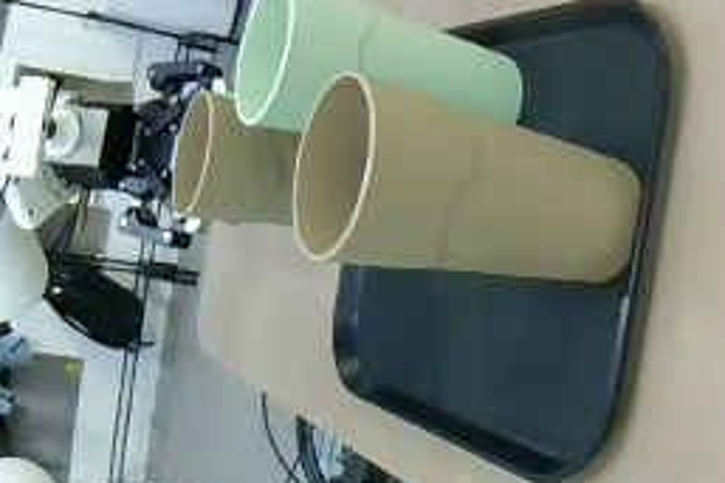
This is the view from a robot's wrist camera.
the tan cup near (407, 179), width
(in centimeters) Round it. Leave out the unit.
7
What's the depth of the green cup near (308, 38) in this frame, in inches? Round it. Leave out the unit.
21
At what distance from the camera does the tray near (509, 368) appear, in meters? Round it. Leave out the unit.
0.59
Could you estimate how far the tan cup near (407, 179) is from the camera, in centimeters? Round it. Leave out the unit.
42
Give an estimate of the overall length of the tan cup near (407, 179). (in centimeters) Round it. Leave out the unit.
17
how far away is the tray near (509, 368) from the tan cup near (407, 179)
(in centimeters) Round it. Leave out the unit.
20
